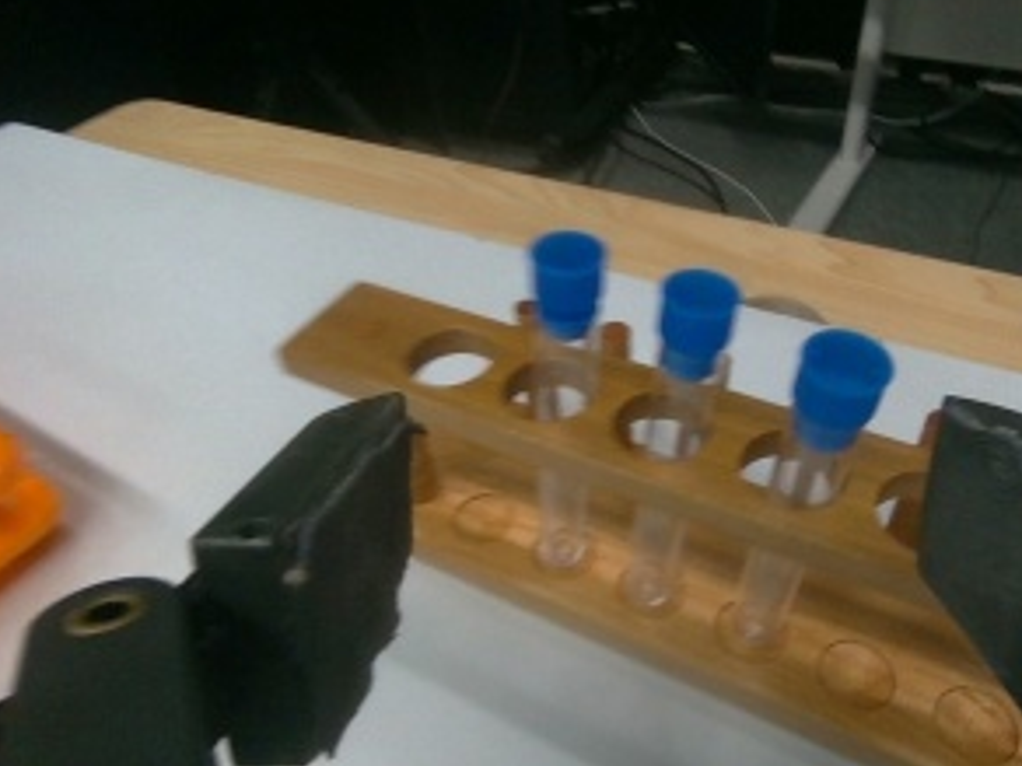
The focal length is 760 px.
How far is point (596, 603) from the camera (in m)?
0.223
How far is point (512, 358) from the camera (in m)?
0.194
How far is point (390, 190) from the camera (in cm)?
47.5
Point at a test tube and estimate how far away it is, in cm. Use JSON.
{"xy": [845, 369], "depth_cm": 13.4}
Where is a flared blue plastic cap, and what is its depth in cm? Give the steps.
Location: (568, 253)
Edges: (567, 232), (567, 337)
Apparent size = 337 − 232 = 105 px
Actual size ≈ 2.2 cm
Depth = focal length × actual size / apparent size = 760 × 2.2 / 105 = 15.9 cm
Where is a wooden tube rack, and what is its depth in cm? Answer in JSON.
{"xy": [873, 680], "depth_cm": 20.1}
